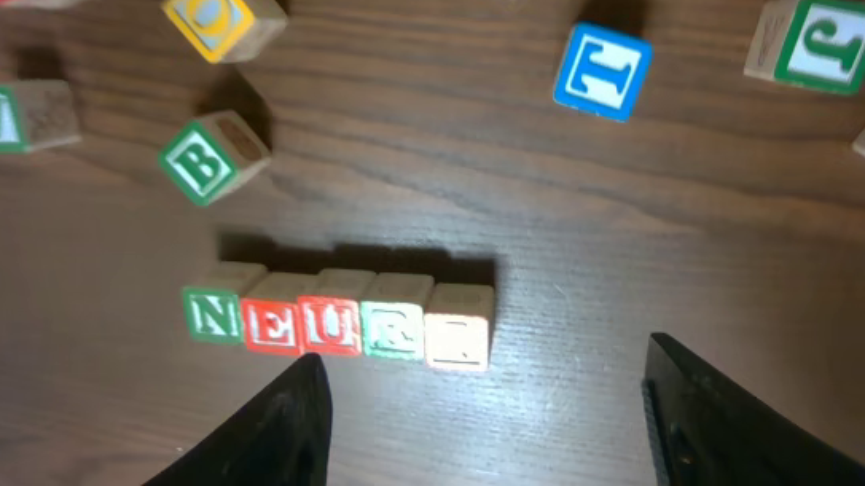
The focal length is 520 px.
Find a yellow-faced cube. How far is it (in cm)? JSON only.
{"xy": [223, 10], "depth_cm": 20.6}
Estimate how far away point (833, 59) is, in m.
0.182
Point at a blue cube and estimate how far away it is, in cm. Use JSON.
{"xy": [606, 64], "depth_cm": 19.3}
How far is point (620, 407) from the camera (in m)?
0.273
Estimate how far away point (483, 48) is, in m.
0.226
